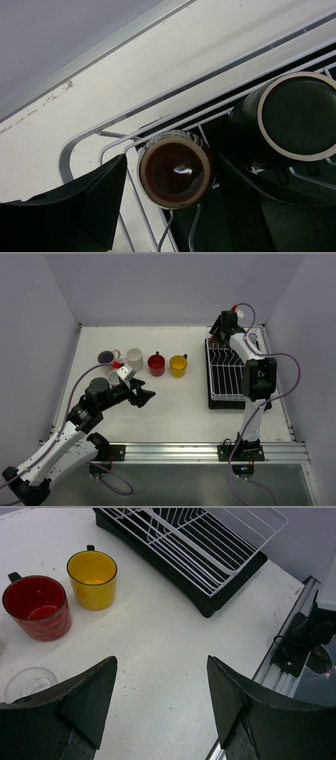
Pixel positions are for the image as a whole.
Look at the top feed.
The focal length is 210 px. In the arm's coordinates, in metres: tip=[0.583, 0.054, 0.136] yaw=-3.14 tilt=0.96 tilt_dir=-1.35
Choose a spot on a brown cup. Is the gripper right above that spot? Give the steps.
Brown cup: at (175, 168)
Spot straight below the gripper: (170, 153)
Offset right in the image ~ 0.009 m
Offset up in the image ~ -0.008 m
Image right, in the arm's axes = (cos(yaw), sin(yaw)) = (cos(-3.14), sin(-3.14)) = (-1.000, -0.002)
Image up, in the arm's axes = (-sin(yaw), cos(yaw)) = (0.002, -1.000)
Move = offset right * image right + offset up * image up = 0.009 * (-1.000, -0.002) + (-0.008) * (0.002, -1.000) = (-0.009, 0.008) m
New position = tip + move = (0.583, 0.054) + (-0.009, 0.008) = (0.574, 0.062) m
Distance to move = sqrt((-0.009)**2 + 0.008**2) = 0.012 m
Lined up (within 0.02 m)? 0.012 < 0.02, so yes
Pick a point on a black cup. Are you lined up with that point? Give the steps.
Black cup: at (291, 116)
Spot straight below the gripper: (170, 153)
Offset right in the image ~ 0.076 m
Offset up in the image ~ 0.023 m
Image right, in the arm's axes = (cos(yaw), sin(yaw)) = (cos(-3.14), sin(-3.14)) = (-1.000, -0.002)
Image up, in the arm's axes = (-sin(yaw), cos(yaw)) = (0.002, -1.000)
Move = offset right * image right + offset up * image up = 0.076 * (-1.000, -0.002) + 0.023 * (0.002, -1.000) = (-0.076, -0.023) m
New position = tip + move = (0.583, 0.054) + (-0.076, -0.023) = (0.507, 0.031) m
Distance to move = sqrt((-0.076)**2 + (-0.023)**2) = 0.079 m
Lined up (within 0.02 m)? 0.079 >= 0.02, so no
